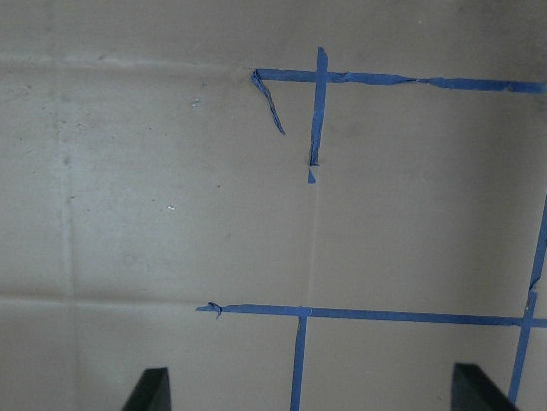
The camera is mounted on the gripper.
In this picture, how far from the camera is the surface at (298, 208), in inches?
Around 18.3 in
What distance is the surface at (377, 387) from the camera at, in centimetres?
Around 50.7 cm
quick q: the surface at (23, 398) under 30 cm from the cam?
No
